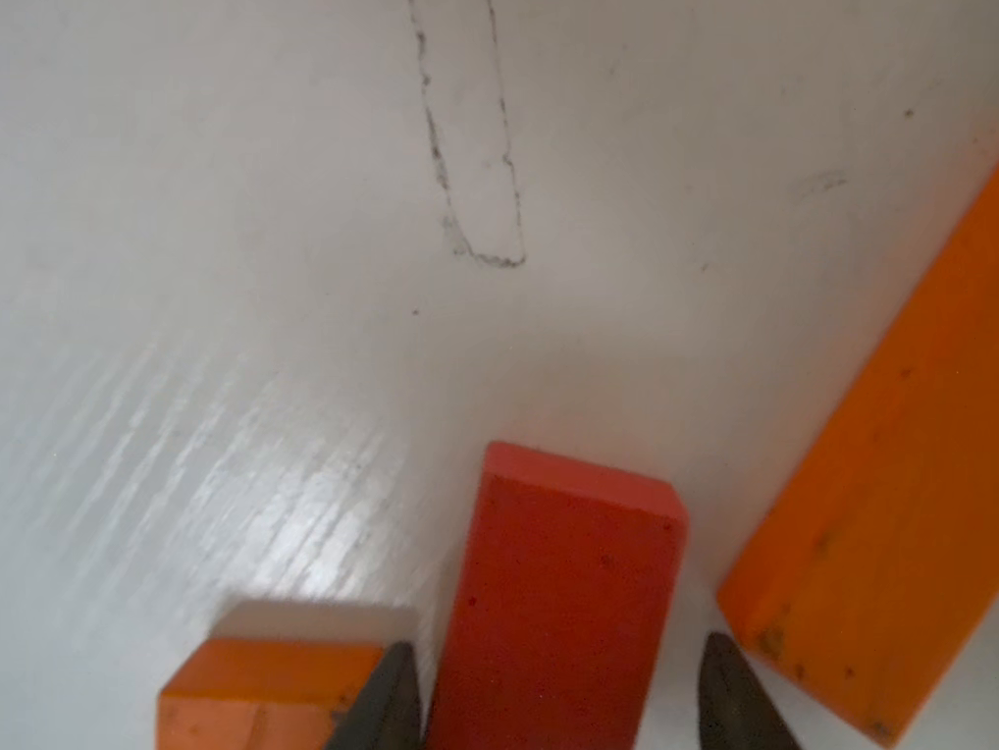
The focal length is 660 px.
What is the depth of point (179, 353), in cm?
9.9
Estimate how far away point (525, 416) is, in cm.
10.4
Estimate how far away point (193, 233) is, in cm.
9.8
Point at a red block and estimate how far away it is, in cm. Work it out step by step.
Location: (576, 536)
Edges: (439, 670), (641, 714)
Size in the image = √((641 − 439)² + (714 − 670)²) = 207 px
Real size ≈ 2.8 cm
Depth = focal length × real size / size in the image = 660 × 2.8 / 207 = 8.9 cm
